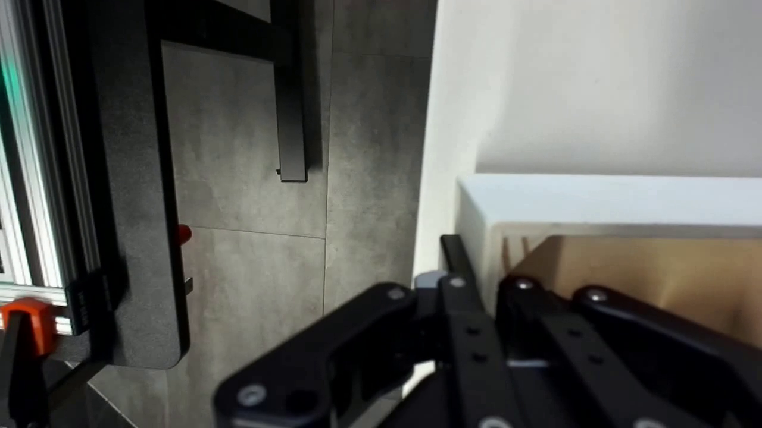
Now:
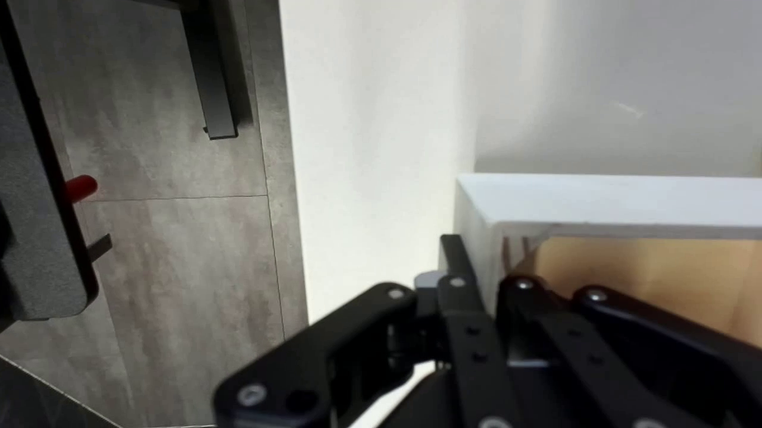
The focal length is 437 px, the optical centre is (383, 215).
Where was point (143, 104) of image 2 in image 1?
[226, 142]
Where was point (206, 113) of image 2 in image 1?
[281, 157]
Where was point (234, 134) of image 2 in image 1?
[304, 179]
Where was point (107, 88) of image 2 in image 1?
[196, 124]
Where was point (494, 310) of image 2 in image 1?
on the gripper
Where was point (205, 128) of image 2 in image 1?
[278, 170]
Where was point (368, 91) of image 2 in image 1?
hidden
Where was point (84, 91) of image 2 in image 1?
[176, 124]
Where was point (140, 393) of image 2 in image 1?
[176, 412]
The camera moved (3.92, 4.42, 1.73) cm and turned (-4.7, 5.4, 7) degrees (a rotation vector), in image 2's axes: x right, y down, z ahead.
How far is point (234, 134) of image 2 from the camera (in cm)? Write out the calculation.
Match in image 1: (304, 179)
Lens distortion: small
Corrected for the turn = (304, 179) rotated by (4.7, -5.4, -7) degrees = (254, 154)
Shift in x = 254 - 234 = 20 px
Pixels from centre = 254 - 383 = -129 px
Depth = (focal length · move right - pixels from centre · move ahead) / shift = (437 · 3.92 - (-129) · 1.73) / 20 = (1713.04 - (-223.17)) / 20 = 1936.21 / 20 = 96.8 cm
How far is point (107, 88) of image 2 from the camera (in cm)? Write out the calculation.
Match in image 1: (196, 124)
Lens distortion: small
Corrected for the turn = (196, 124) rotated by (4.7, -5.4, -7) degrees = (128, 108)
Shift in x = 128 - 107 = 21 px
Pixels from centre = 128 - 383 = -255 px
Depth = (focal length · move right - pixels from centre · move ahead) / shift = (437 · 3.92 - (-255) · 1.73) / 21 = (1713.04 - (-441.15)) / 21 = 2154.19 / 21 = 102.6 cm
